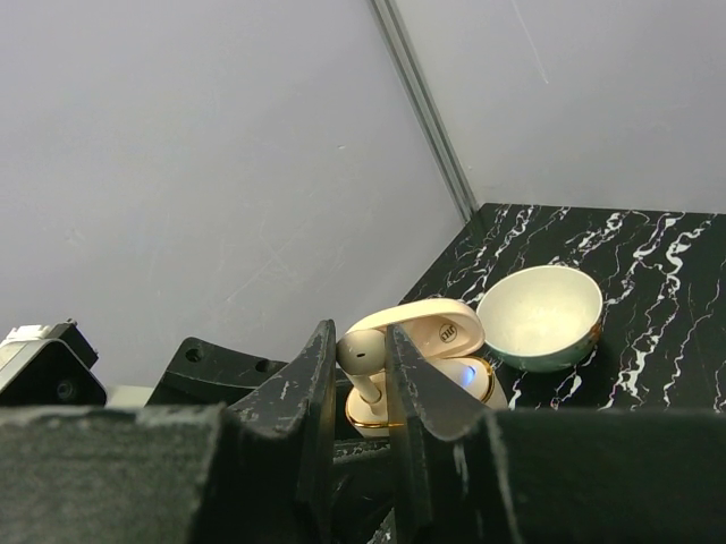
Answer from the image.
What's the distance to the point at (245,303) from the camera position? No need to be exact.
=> 67 centimetres
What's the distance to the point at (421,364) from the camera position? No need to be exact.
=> 11 centimetres
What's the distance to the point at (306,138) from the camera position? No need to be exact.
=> 69 centimetres
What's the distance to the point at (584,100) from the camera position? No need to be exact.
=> 63 centimetres
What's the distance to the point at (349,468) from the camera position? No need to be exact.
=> 15 centimetres
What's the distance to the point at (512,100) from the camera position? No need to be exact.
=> 71 centimetres
